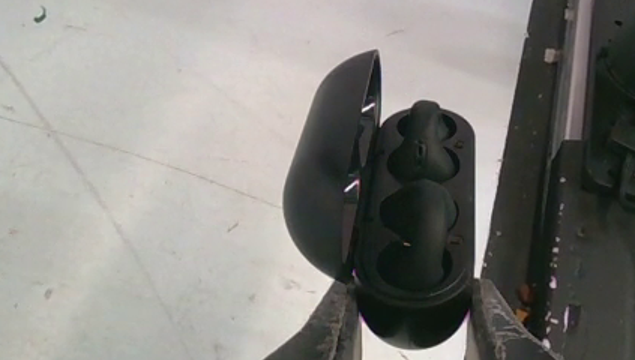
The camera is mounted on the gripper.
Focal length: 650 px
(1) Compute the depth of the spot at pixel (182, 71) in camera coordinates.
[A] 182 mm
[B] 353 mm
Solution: B
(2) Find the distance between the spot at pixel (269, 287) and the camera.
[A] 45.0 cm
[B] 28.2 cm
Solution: B
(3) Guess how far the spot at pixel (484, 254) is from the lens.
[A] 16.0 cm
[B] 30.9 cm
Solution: B
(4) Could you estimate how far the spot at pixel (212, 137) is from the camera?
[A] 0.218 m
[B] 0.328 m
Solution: B
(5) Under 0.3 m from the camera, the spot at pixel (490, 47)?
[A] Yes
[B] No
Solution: B
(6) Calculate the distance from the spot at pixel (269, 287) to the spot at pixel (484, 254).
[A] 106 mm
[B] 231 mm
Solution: A
